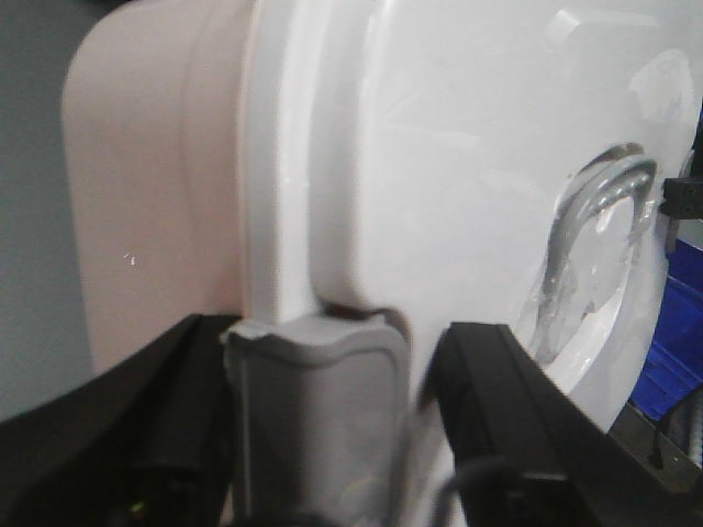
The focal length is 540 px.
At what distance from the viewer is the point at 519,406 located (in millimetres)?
84

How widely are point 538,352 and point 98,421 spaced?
0.14m

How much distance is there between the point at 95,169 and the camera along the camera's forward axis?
0.12 m

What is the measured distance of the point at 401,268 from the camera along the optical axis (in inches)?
3.86

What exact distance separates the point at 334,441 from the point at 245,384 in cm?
1.8

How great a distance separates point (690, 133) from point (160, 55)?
0.21m

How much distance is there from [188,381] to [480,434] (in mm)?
46

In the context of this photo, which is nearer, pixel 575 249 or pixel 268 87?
pixel 268 87

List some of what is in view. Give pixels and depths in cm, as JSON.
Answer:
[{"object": "matte grey latch", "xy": [313, 395], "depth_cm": 8.5}]

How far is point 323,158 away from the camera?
8.5cm

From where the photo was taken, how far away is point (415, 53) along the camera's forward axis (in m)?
0.09

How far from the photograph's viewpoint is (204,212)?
0.10 m

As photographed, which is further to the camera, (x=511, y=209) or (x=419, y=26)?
(x=511, y=209)

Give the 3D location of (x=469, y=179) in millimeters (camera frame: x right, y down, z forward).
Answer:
(27, -12, 111)

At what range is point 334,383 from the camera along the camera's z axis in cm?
8.6

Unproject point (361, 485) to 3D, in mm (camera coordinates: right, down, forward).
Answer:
(4, 45, 100)

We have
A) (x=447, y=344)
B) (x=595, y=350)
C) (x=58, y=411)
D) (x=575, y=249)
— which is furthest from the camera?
(x=595, y=350)

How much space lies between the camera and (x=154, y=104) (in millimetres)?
102
